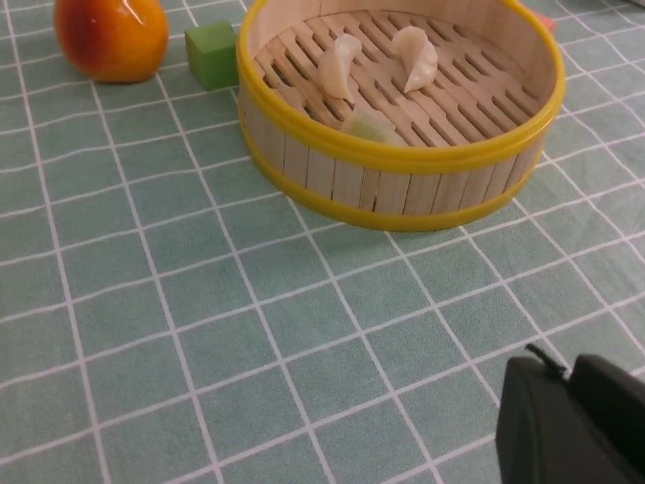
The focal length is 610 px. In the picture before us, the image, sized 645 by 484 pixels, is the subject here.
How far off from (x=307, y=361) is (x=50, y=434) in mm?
131

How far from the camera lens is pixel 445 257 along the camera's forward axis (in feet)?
1.253

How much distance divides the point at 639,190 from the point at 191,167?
321 millimetres

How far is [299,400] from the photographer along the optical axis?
0.312 metres

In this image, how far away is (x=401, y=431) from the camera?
1.003 feet

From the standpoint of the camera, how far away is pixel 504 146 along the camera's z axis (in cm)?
36.1

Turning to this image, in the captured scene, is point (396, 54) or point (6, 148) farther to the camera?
point (396, 54)

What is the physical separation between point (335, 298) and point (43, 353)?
6.31 inches

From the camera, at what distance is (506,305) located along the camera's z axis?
363mm

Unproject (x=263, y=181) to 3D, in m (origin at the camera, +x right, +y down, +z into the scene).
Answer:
(-0.040, -0.041, 0.413)

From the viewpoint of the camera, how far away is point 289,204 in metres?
0.401

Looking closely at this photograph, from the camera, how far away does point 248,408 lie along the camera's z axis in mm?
308

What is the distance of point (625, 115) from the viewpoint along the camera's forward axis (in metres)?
0.503

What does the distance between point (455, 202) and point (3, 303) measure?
0.880 feet

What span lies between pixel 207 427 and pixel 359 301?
11.1 centimetres

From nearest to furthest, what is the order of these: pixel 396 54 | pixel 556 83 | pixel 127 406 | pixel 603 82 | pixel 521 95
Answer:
1. pixel 127 406
2. pixel 556 83
3. pixel 521 95
4. pixel 396 54
5. pixel 603 82

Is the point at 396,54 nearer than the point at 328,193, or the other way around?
the point at 328,193

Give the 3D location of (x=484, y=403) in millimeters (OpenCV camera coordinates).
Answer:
(85, 85, 319)

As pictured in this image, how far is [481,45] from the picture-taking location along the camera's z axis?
0.472 metres

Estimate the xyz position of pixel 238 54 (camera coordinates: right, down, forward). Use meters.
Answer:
(-0.055, -0.122, 0.397)

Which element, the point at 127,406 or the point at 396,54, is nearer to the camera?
the point at 127,406

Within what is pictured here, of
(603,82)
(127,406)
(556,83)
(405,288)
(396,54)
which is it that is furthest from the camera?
(603,82)

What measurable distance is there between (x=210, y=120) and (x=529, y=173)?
0.229 metres
